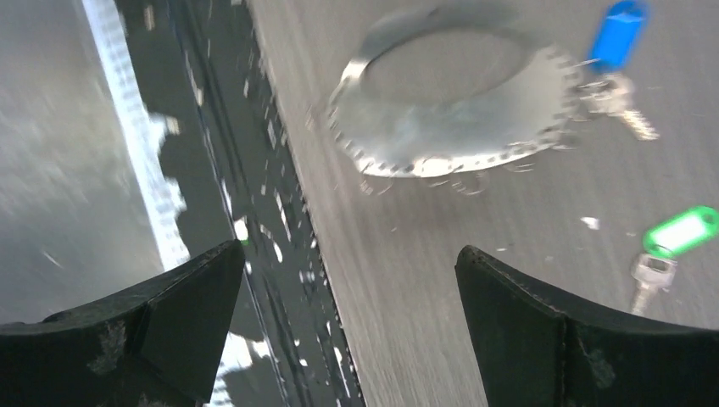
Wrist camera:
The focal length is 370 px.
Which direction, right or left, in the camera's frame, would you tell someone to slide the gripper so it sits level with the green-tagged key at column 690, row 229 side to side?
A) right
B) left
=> A) right
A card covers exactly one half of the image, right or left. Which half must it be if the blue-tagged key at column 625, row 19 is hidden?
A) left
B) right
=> B) right
